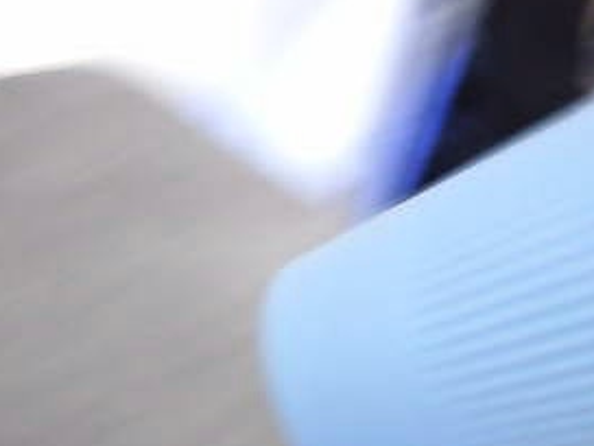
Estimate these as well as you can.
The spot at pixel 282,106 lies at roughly 1.32 m from the camera.
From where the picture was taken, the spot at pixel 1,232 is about 0.81 m away.
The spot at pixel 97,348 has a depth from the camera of 0.72 m.
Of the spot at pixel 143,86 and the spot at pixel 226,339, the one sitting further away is the spot at pixel 143,86.
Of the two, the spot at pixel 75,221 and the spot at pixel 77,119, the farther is the spot at pixel 77,119.
